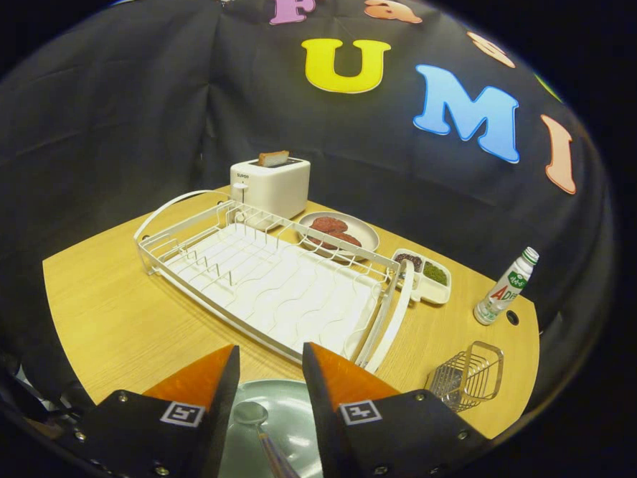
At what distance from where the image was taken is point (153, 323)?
260 mm

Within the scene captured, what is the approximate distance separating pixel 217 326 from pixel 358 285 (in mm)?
249

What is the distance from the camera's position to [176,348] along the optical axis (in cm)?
23.7

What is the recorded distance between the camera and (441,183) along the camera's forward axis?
2.089 feet

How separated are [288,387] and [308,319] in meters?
0.132

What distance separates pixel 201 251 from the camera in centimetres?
42.2

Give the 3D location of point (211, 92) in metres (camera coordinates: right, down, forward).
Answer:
(-0.442, -0.800, 0.800)

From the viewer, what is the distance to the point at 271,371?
246 millimetres

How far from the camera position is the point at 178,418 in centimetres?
4.4

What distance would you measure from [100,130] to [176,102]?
1.115 feet

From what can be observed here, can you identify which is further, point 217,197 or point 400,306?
point 217,197

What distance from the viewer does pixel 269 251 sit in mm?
455

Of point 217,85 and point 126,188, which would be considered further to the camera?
point 217,85

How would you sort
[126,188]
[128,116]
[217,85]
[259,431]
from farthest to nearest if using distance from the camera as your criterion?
[217,85] > [126,188] > [128,116] > [259,431]

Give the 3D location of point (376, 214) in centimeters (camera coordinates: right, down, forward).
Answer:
(19.9, -9.6, 77.4)

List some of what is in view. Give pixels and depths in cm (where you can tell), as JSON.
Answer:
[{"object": "green plate", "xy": [282, 433]}, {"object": "small divided dish", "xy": [426, 275], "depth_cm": 48.3}, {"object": "wire basket", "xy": [468, 375]}, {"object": "white toaster", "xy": [272, 185], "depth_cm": 47.4}, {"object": "white dish rack", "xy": [268, 282], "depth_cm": 38.1}, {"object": "counter", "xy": [110, 311], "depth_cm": 24.8}]

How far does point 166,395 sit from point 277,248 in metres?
0.411

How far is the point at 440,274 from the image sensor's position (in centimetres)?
50.2
